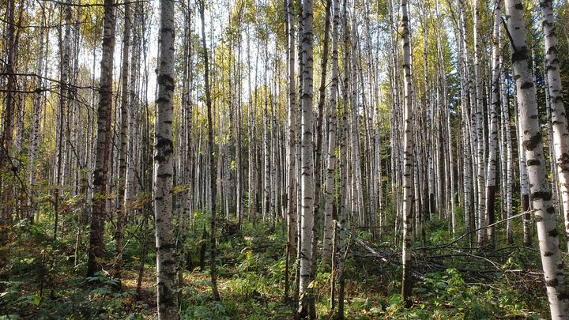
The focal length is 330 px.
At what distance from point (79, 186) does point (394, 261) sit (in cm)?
604

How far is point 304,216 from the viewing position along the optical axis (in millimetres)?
4801

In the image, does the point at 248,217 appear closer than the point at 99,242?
No

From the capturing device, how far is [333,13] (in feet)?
21.1

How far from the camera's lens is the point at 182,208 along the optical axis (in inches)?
293

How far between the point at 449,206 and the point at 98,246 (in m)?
16.9

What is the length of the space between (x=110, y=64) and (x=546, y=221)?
7.02m

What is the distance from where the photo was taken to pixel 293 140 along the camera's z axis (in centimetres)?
679

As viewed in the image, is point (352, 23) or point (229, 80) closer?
point (352, 23)

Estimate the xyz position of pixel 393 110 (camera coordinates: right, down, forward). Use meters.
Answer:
(4.30, -1.96, 12.87)

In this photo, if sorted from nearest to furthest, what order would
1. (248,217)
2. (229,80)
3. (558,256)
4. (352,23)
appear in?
(558,256)
(352,23)
(229,80)
(248,217)

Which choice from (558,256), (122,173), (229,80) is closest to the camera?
(558,256)

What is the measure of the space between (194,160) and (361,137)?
1312 cm

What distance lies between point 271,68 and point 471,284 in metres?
14.4

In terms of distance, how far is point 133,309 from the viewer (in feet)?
16.6

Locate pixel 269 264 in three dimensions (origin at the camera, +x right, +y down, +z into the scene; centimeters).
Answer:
(-36, 255, 801)

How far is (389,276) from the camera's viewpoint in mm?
6562

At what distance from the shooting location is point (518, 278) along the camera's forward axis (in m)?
5.41

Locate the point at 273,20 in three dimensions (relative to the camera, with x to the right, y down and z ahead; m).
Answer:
(-0.52, -6.36, 14.97)

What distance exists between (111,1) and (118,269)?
4.96 m

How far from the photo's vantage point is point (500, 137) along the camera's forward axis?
15.3m

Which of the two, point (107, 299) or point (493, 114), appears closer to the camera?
point (107, 299)

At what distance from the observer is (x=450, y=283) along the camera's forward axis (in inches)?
214
